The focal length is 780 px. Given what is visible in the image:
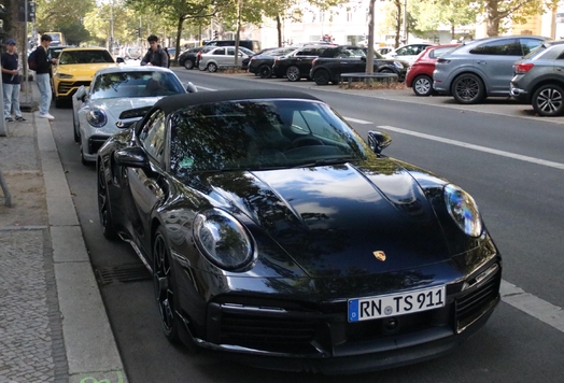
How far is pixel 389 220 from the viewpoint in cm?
415

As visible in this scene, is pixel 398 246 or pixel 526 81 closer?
pixel 398 246

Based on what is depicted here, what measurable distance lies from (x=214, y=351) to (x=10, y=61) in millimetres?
13372

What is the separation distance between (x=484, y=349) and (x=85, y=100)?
915 centimetres

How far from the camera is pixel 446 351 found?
3.87 metres

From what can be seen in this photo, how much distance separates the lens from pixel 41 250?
251 inches

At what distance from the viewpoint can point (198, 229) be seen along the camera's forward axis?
406 centimetres

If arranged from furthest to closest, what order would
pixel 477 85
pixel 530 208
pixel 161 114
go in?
pixel 477 85 > pixel 530 208 > pixel 161 114

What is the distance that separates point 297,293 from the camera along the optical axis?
3660 mm

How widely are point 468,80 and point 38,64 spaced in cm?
1086

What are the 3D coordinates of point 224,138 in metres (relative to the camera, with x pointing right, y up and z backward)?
(-0.39, 0.36, -5.21)

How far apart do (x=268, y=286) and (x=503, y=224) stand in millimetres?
4056

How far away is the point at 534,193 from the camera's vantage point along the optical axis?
8599mm

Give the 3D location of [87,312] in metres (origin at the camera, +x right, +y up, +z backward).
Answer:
(-1.23, -0.76, -4.91)

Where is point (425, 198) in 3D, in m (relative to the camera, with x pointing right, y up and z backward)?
(0.82, -0.04, -4.45)

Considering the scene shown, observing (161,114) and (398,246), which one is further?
(161,114)

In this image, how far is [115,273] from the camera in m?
6.00

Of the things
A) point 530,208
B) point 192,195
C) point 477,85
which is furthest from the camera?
point 477,85

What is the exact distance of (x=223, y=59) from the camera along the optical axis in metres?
47.3

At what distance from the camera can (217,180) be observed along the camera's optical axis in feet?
15.5

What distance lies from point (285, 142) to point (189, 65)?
4758cm

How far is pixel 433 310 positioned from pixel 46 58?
14920 mm
